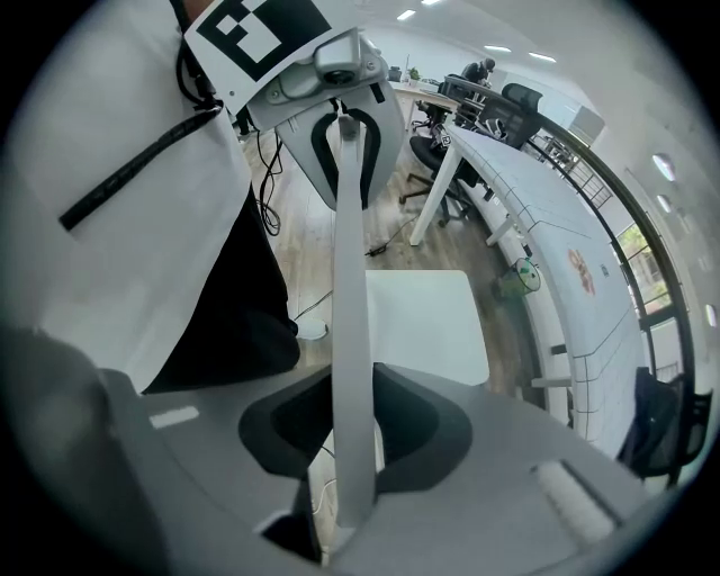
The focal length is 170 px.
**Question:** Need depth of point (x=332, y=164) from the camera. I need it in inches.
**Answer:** 5.6 inches

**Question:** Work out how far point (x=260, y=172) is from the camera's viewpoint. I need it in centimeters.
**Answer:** 153.4 centimeters

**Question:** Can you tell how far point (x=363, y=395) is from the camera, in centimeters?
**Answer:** 7.2 centimeters

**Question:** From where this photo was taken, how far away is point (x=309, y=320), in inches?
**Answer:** 34.9 inches

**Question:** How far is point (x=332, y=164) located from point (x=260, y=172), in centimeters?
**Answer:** 206.9 centimeters

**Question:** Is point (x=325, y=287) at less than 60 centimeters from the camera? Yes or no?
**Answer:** No

